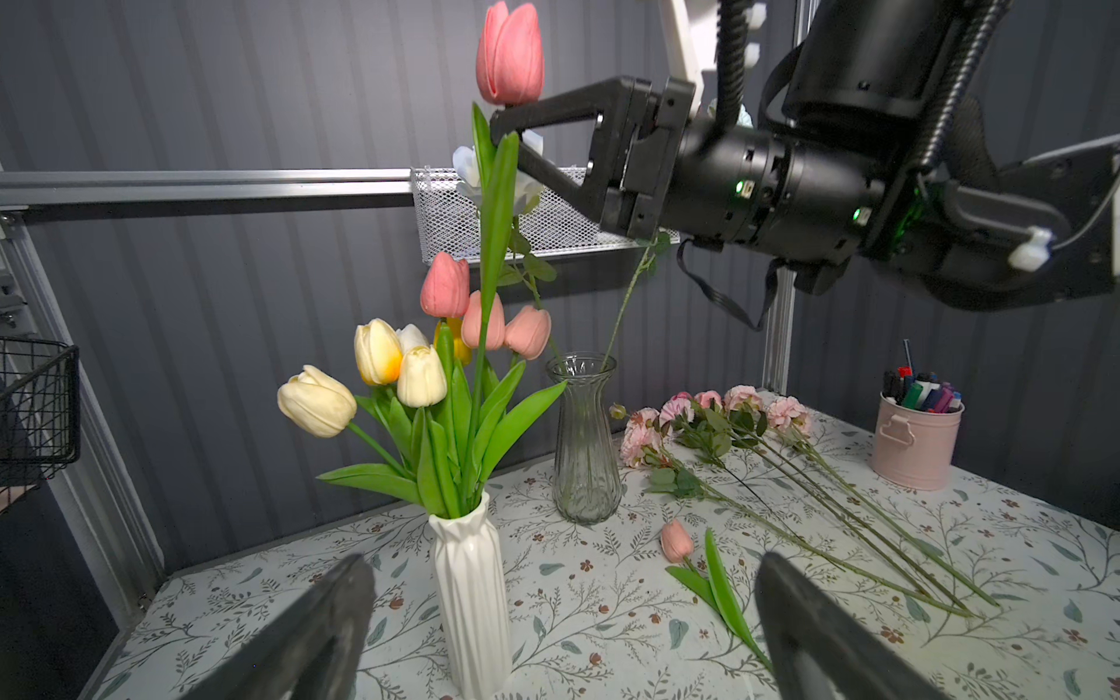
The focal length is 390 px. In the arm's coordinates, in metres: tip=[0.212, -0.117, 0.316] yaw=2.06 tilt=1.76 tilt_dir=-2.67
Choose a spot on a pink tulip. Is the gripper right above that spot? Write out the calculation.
Pink tulip: at (511, 52)
Going straight down, the gripper lands: below the image
Offset right in the image ≈ -0.012 m
Offset up in the image ≈ 0.159 m
Image right, in the arm's axes = (cos(yaw), sin(yaw)) = (cos(2.06), sin(2.06)) = (-0.470, 0.883)
Image up, in the arm's axes = (-sin(yaw), cos(yaw)) = (-0.883, -0.470)
Move = offset right · image right + offset up · image up = -0.012 · (-0.470, 0.883) + 0.159 · (-0.883, -0.470) = (-0.135, -0.085) m
Target = tip + move = (0.212, -0.117) + (-0.135, -0.085) = (0.077, -0.202) m
Distance to move = √((-0.135)² + (-0.085)²) = 0.160 m
Lined up (within 0.02 m)? 0.160 ≥ 0.02, so no
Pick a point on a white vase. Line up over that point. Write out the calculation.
White vase: at (464, 550)
Going straight down, the gripper lands: below the image
Offset right in the image ≈ -0.091 m
Offset up in the image ≈ 0.187 m
Image right, in the arm's axes = (cos(yaw), sin(yaw)) = (cos(2.06), sin(2.06)) = (-0.470, 0.883)
Image up, in the arm's axes = (-sin(yaw), cos(yaw)) = (-0.883, -0.470)
Move = offset right · image right + offset up · image up = -0.091 · (-0.470, 0.883) + 0.187 · (-0.883, -0.470) = (-0.122, -0.168) m
Target = tip + move = (0.212, -0.117) + (-0.122, -0.168) = (0.090, -0.285) m
Distance to move = √((-0.122)² + (-0.168)²) = 0.208 m
Lined up before moving (within 0.02 m)? 0.208 ≥ 0.02, so no
